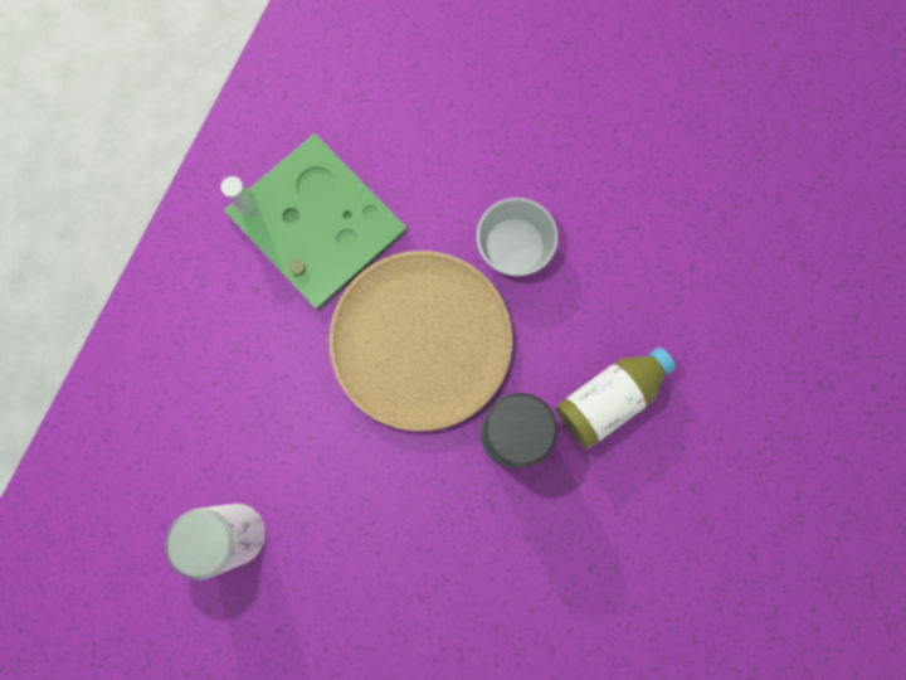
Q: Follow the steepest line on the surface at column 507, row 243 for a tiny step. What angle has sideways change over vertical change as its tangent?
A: About 90 degrees.
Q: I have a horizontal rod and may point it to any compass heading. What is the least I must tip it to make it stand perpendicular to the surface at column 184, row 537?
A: About 90 degrees.
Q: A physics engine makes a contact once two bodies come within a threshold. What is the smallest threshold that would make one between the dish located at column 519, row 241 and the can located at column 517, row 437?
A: About 6 inches.
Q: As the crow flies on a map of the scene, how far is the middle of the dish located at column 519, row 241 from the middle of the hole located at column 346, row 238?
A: About 8 inches.
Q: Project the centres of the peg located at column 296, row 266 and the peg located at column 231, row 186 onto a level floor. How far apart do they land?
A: About 4 inches.
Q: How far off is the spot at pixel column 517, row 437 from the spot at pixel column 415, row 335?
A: About 8 inches.
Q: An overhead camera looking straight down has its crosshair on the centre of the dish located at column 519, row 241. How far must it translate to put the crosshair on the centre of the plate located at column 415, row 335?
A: About 6 inches.
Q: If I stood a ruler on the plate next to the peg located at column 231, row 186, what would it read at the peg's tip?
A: About 3 inches.
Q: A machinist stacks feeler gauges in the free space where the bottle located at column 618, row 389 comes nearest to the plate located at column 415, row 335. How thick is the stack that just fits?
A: About 3 inches.
